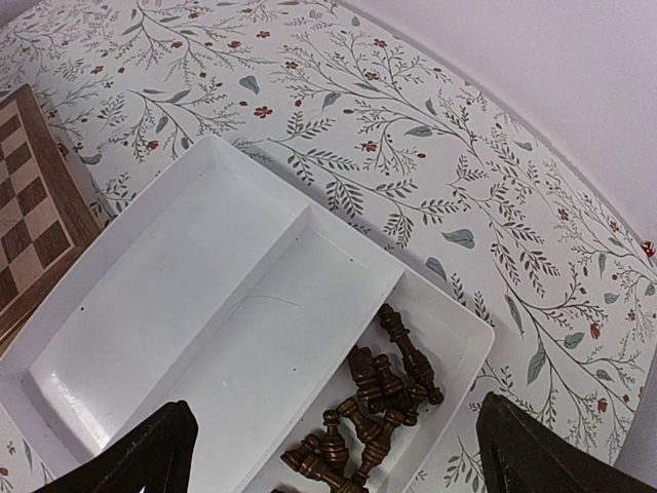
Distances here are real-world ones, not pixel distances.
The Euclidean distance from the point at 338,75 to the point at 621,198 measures 39 cm.
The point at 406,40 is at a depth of 40 cm.
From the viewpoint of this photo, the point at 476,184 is 31 cm away.
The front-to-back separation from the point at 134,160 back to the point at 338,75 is 7 cm.
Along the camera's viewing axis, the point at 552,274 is 29 cm out.
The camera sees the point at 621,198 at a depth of 35 cm.
